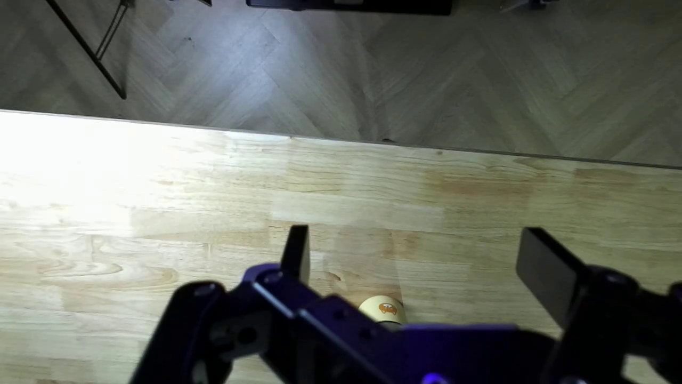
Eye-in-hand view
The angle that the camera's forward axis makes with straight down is 17 degrees.
